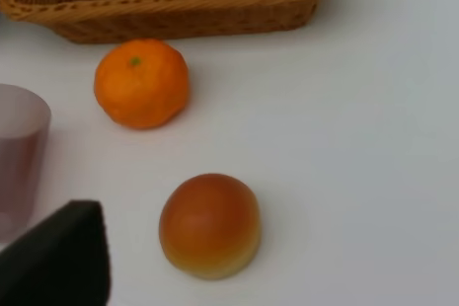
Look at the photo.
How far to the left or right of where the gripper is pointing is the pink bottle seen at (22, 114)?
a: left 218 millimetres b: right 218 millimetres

a

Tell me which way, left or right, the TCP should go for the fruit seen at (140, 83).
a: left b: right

a

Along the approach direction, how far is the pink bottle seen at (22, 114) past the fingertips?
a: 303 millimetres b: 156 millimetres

a

